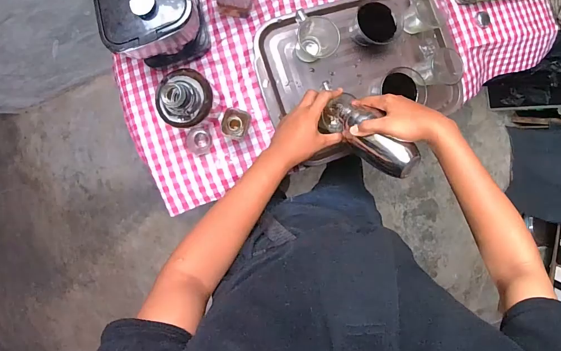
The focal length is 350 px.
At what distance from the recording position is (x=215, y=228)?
0.436 meters

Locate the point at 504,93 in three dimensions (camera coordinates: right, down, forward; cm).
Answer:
(96.6, -33.9, 123.8)

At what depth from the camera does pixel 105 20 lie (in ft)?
1.252

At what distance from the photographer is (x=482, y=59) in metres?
0.687

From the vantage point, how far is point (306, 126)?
0.529 meters

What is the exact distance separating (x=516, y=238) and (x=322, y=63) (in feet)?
1.588

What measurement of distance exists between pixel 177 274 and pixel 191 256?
32 millimetres

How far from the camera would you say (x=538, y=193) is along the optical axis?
1.293m

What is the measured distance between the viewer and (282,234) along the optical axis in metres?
0.434

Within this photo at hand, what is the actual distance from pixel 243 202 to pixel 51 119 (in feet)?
4.155

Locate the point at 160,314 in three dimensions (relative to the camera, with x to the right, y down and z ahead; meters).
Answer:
(-0.129, 0.146, 0.326)

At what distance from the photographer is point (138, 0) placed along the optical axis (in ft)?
1.190

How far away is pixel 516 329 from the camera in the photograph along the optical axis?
247mm

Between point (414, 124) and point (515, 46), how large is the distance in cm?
51.7

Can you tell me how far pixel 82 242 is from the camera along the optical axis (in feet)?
4.508

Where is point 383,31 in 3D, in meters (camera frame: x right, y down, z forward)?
(0.185, -0.264, 0.574)
